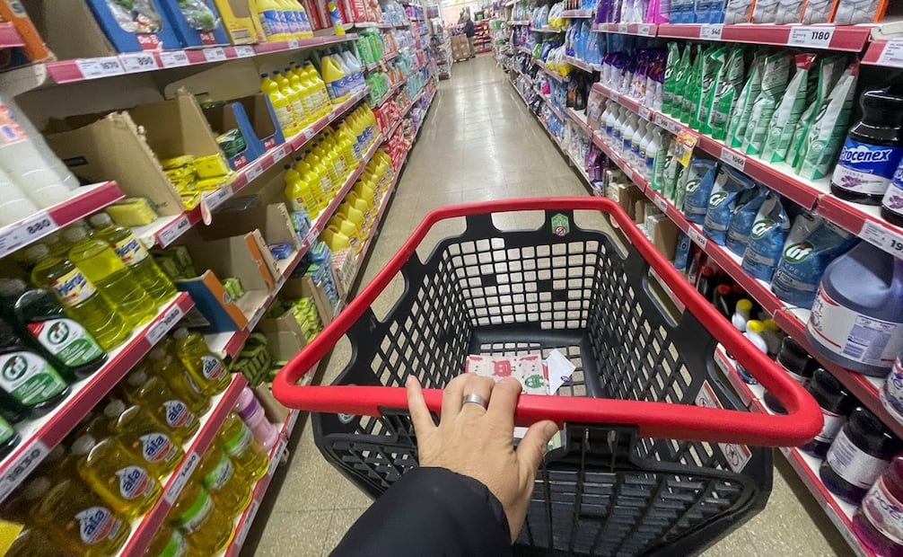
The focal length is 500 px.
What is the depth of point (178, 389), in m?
1.034
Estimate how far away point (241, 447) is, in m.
1.159
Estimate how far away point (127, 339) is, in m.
0.889
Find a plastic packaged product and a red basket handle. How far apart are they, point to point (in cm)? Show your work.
Plastic packaged product: at (828, 128), depth ≈ 89.4 cm
Red basket handle: at (553, 405), depth ≈ 50.8 cm
Gap across the image ≈ 69.0 cm
Depth gap = 89.4 - 50.8 = 38.6 cm
Distance = √(gap across the image² + depth gap²) = √(69.0² + 38.6²) = 79.1 cm
